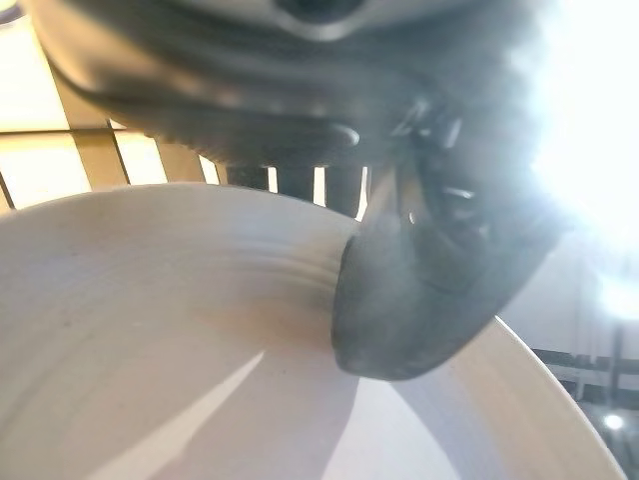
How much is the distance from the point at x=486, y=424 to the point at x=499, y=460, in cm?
1.0 cm
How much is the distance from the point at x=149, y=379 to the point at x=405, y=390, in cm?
5.4 cm
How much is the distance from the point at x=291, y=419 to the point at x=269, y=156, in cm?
5.5 cm
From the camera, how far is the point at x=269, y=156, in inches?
2.5 in
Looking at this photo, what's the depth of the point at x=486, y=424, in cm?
6.8 cm
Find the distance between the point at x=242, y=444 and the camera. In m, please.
0.060 m
